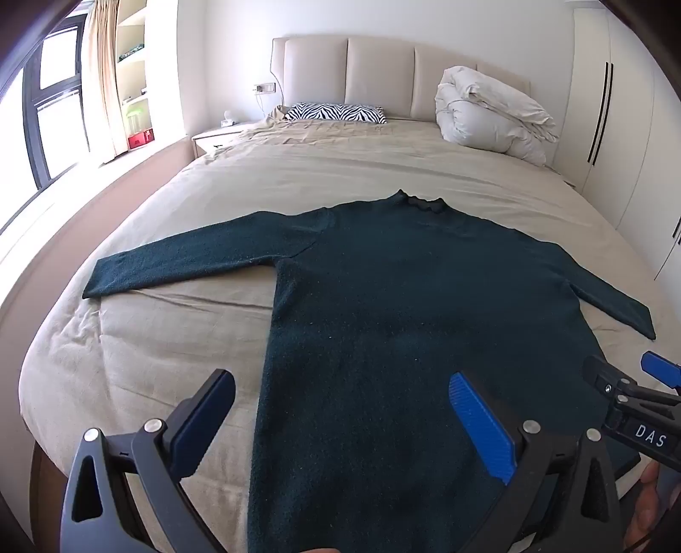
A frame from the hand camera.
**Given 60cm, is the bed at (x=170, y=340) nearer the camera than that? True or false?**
True

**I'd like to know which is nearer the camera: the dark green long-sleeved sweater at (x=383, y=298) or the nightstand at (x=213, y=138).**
dark green long-sleeved sweater

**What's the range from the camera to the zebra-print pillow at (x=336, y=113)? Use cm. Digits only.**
129.0

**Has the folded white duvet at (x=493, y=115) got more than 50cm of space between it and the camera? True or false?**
True

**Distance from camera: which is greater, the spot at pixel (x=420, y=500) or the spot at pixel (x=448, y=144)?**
spot at pixel (x=448, y=144)

